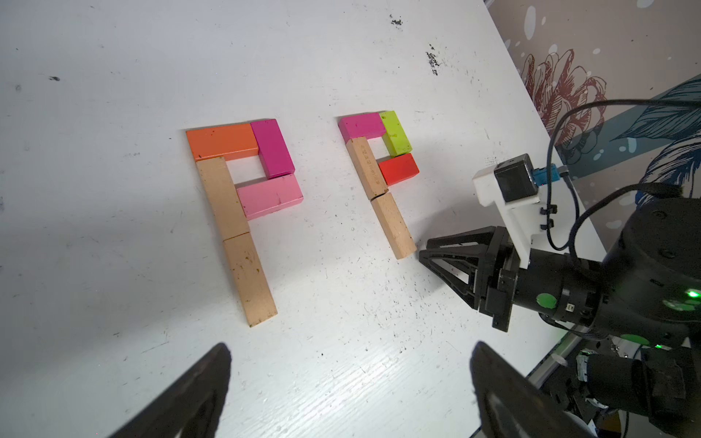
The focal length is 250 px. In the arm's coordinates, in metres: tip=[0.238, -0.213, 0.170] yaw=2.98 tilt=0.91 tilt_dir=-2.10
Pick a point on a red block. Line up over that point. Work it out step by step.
Red block: at (398, 169)
Spot straight below the gripper: (279, 330)
Gap right in the picture ~ 0.135 m
Gap up in the picture ~ 0.180 m
Picture right, in the arm's axes = (cos(yaw), sin(yaw)) = (cos(2.98), sin(2.98)) = (-0.987, 0.161)
Picture up, in the arm's axes = (-sin(yaw), cos(yaw)) = (-0.161, -0.987)
Move = gap right * picture right + gap up * picture up = 0.135 * (-0.987, 0.161) + 0.180 * (-0.161, -0.987) = (-0.162, -0.156) m
Goal = tip + move = (0.238, -0.213) + (-0.162, -0.156) = (0.076, -0.369) m
Length of the move = sqrt((-0.162)**2 + (-0.156)**2) = 0.225 m
Lined up before moving (within 0.02 m)? 0.225 >= 0.02, so no
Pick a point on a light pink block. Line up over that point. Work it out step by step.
Light pink block: at (266, 196)
Spot straight below the gripper: (279, 330)
Gap right in the picture ~ -0.026 m
Gap up in the picture ~ 0.115 m
Picture right, in the arm's axes = (cos(yaw), sin(yaw)) = (cos(2.98), sin(2.98)) = (-0.987, 0.161)
Picture up, in the arm's axes = (-sin(yaw), cos(yaw)) = (-0.161, -0.987)
Move = gap right * picture right + gap up * picture up = -0.026 * (-0.987, 0.161) + 0.115 * (-0.161, -0.987) = (0.007, -0.118) m
Goal = tip + move = (0.238, -0.213) + (0.007, -0.118) = (0.245, -0.331) m
Length of the move = sqrt(0.007**2 + (-0.118)**2) = 0.118 m
Lined up before moving (within 0.02 m)? 0.118 >= 0.02, so no
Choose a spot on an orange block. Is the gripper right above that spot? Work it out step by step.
Orange block: at (230, 142)
Spot straight below the gripper: (279, 330)
Gap right in the picture ~ -0.066 m
Gap up in the picture ~ 0.164 m
Picture right, in the arm's axes = (cos(yaw), sin(yaw)) = (cos(2.98), sin(2.98)) = (-0.987, 0.161)
Picture up, in the arm's axes = (-sin(yaw), cos(yaw)) = (-0.161, -0.987)
Move = gap right * picture right + gap up * picture up = -0.066 * (-0.987, 0.161) + 0.164 * (-0.161, -0.987) = (0.039, -0.172) m
Goal = tip + move = (0.238, -0.213) + (0.039, -0.172) = (0.277, -0.385) m
Length of the move = sqrt(0.039**2 + (-0.172)**2) = 0.176 m
Lined up (within 0.02 m)? 0.176 >= 0.02, so no
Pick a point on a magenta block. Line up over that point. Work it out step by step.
Magenta block: at (274, 152)
Spot straight below the gripper: (279, 330)
Gap right in the picture ~ -0.024 m
Gap up in the picture ~ 0.163 m
Picture right, in the arm's axes = (cos(yaw), sin(yaw)) = (cos(2.98), sin(2.98)) = (-0.987, 0.161)
Picture up, in the arm's axes = (-sin(yaw), cos(yaw)) = (-0.161, -0.987)
Move = gap right * picture right + gap up * picture up = -0.024 * (-0.987, 0.161) + 0.163 * (-0.161, -0.987) = (-0.003, -0.165) m
Goal = tip + move = (0.238, -0.213) + (-0.003, -0.165) = (0.235, -0.378) m
Length of the move = sqrt((-0.003)**2 + (-0.165)**2) = 0.165 m
Lined up before moving (within 0.02 m)? 0.165 >= 0.02, so no
